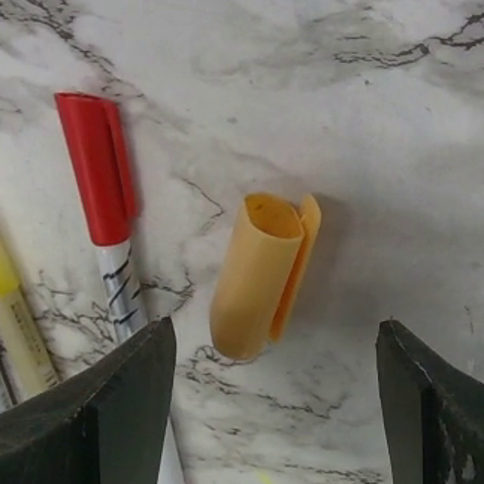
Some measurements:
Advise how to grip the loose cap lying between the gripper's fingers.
gently, across its sides
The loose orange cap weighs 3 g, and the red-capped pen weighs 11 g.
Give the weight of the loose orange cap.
3 g
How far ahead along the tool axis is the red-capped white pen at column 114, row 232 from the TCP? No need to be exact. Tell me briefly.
About 30 mm along the axis.
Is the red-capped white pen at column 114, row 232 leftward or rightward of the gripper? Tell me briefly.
Left, as far as I can tell.
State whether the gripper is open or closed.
open
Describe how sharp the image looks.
slightly soft and grainy
